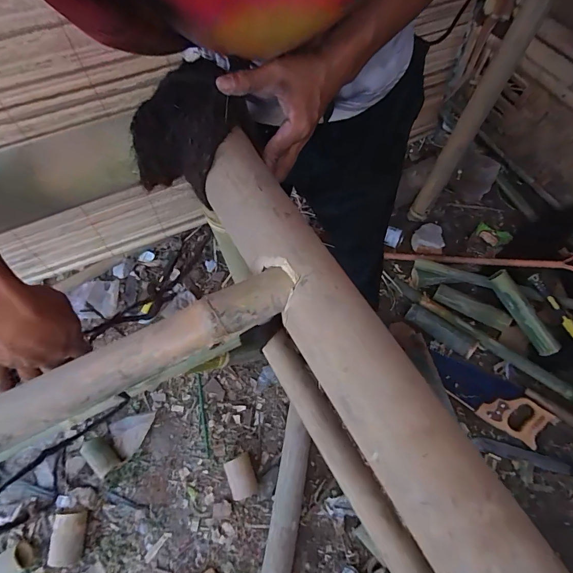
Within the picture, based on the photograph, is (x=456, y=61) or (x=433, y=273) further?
(x=456, y=61)

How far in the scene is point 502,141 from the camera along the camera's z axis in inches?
49.78

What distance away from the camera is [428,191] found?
125.0 centimetres

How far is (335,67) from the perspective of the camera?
392mm

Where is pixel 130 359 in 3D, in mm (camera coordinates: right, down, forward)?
(-117, 56, 280)

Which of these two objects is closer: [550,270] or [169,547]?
[169,547]

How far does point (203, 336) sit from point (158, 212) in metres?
1.003

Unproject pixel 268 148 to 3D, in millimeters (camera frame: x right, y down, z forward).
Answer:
(-19, -152, 406)

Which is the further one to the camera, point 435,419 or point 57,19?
point 57,19

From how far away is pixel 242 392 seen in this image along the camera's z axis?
1094mm

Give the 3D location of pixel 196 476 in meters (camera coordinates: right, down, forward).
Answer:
(-0.244, 0.517, 1.003)

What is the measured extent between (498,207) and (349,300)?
129.4 cm

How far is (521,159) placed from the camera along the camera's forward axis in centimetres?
122.8

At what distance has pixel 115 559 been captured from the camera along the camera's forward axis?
933mm

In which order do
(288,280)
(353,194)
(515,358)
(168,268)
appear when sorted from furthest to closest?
(168,268)
(515,358)
(353,194)
(288,280)

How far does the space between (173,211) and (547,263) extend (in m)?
1.219

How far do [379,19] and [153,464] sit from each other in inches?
43.25

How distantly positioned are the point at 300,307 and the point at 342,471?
0.585 m

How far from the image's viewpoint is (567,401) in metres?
1.017

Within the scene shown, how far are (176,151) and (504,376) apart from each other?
3.611 ft

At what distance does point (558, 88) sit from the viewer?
1105 mm

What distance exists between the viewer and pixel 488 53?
125.4 centimetres

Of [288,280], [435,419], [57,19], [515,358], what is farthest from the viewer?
[515,358]
